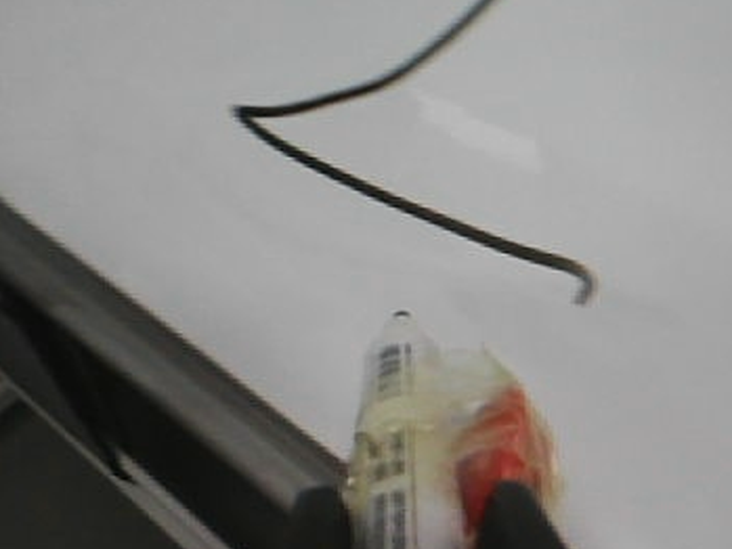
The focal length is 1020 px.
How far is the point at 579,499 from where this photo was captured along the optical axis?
215mm

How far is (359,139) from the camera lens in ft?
0.817

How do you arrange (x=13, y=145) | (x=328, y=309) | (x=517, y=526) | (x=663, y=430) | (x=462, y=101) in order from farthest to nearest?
(x=13, y=145) > (x=328, y=309) > (x=462, y=101) > (x=663, y=430) > (x=517, y=526)

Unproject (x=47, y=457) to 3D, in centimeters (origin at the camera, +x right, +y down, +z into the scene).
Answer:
(-40.1, 23.2, 132.5)

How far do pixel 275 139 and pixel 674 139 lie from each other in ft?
0.345

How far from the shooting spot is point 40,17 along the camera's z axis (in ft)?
1.048

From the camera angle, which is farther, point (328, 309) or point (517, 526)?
point (328, 309)

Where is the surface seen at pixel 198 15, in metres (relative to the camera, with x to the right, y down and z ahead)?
(-0.045, -0.069, 0.280)

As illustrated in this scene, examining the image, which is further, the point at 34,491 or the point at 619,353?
the point at 34,491

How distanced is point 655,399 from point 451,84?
8.4cm

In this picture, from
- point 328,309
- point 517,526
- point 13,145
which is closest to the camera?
point 517,526

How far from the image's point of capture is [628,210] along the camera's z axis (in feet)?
0.682

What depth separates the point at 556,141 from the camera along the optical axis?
21.8 cm

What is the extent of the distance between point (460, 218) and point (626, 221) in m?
0.040

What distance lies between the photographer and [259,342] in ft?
0.880

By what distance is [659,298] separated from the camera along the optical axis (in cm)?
20.4

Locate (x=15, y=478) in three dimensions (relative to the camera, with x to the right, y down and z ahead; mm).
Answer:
(-437, 256, 1320)

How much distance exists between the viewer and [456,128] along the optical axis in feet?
0.764

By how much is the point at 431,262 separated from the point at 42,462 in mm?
1191

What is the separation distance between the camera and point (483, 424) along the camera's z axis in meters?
0.129

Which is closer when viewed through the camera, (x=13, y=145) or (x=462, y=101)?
(x=462, y=101)

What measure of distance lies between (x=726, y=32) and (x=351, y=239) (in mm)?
99

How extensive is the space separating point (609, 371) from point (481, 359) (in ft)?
0.100
